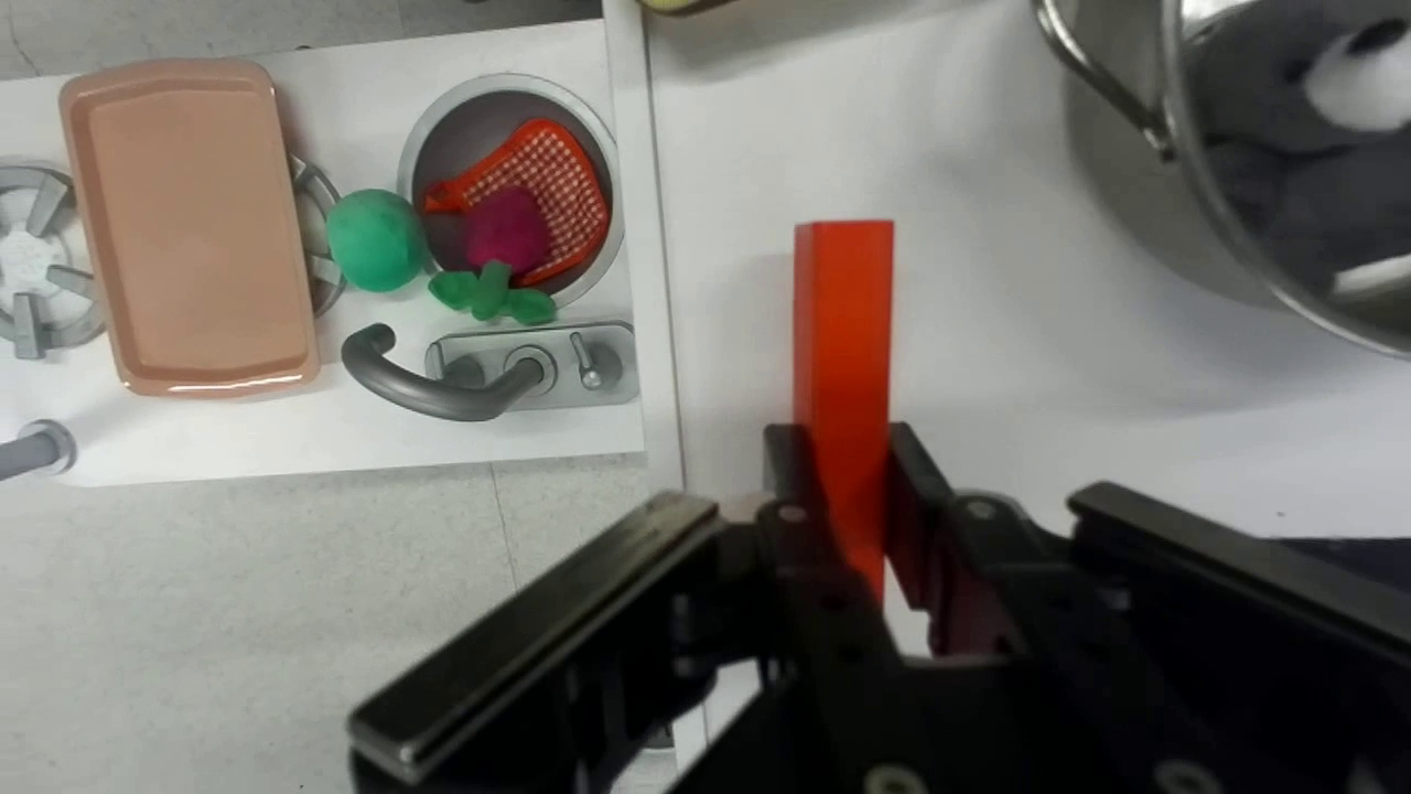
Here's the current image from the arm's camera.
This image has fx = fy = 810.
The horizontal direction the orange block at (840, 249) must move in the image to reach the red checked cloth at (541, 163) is left.
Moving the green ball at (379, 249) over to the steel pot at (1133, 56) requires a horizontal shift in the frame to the right.
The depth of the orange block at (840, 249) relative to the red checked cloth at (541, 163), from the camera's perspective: closer.
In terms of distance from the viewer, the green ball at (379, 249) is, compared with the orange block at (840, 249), farther.
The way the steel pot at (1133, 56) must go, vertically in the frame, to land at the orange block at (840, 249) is down.
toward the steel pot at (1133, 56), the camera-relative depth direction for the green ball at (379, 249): closer
